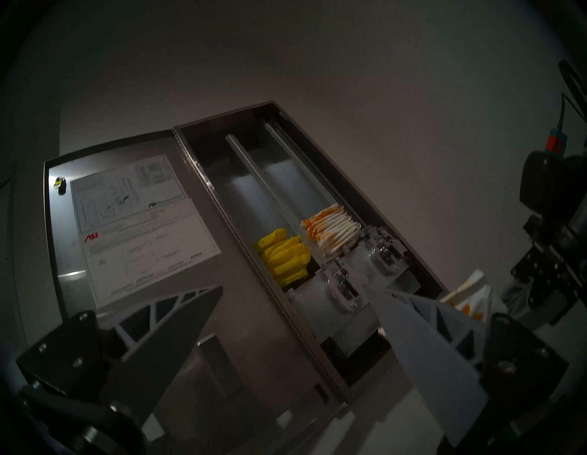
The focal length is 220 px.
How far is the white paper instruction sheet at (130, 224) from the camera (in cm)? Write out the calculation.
True size: about 20.2 cm
Endpoints: (82, 246), (188, 198)
Size in the image = sqrt((188 - 82)^2 + (246 - 198)^2) = 116 px
Distance from the camera = focal length * true size / size in the image = 220 * 20.2 / 116 = 38.3 cm
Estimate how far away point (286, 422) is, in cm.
31.6
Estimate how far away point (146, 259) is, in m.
0.340
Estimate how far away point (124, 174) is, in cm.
41.0
